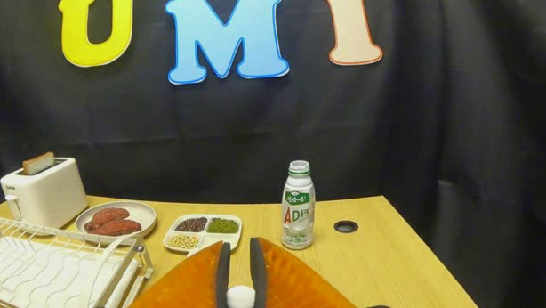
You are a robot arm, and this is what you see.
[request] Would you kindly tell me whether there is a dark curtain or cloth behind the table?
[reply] Yes, a dark cloth hangs behind the table.
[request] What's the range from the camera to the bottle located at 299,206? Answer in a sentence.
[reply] The camera sees the bottle located at 299,206 at a depth of 50.8 centimeters.
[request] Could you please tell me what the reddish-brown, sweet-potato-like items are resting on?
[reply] They are resting on a round plate.
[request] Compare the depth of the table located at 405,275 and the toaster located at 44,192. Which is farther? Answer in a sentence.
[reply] Comparing how far the table located at 405,275 and the toaster located at 44,192 are from the camera, the farther is the toaster.
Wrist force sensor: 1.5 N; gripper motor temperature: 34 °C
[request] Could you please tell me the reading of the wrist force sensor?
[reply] 1.5 N
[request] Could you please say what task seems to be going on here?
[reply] A gripper seems to be facing a table of food and kitchen items, perhaps about to pick something up, though the exact task isn't clear.
